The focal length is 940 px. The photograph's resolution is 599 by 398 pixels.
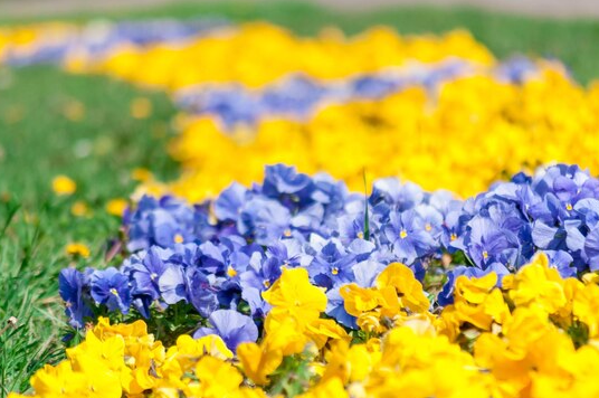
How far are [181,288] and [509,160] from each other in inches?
50.3

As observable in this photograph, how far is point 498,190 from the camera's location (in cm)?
216

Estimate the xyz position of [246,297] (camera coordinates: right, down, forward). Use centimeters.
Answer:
(-11, 20, 196)

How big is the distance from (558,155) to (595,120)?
0.45 metres

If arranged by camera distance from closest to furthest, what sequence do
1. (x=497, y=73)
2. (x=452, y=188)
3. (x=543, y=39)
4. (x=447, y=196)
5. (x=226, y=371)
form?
(x=226, y=371) < (x=447, y=196) < (x=452, y=188) < (x=497, y=73) < (x=543, y=39)

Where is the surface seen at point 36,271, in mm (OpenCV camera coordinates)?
(-721, 197, 2605)

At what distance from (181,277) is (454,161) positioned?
4.34 feet

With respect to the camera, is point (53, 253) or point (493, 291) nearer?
point (493, 291)

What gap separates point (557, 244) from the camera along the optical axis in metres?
1.98

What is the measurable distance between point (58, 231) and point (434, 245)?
1.59m

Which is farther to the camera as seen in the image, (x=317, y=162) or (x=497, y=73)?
(x=497, y=73)

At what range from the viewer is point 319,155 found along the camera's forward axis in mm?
3939

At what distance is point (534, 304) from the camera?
1615 mm

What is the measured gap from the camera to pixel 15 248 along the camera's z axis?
2.81m

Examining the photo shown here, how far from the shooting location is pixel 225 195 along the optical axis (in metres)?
2.48

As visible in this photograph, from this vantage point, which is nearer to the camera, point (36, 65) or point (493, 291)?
point (493, 291)

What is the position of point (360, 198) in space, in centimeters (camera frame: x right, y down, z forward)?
(17, 0, 256)

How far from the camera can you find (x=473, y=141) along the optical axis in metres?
3.53

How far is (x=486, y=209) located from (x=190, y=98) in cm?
453

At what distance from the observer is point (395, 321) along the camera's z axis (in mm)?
1776

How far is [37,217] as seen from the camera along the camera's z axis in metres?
3.06

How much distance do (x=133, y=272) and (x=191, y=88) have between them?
4.74 metres

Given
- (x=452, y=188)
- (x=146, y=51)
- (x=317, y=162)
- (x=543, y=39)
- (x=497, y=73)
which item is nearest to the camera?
(x=452, y=188)
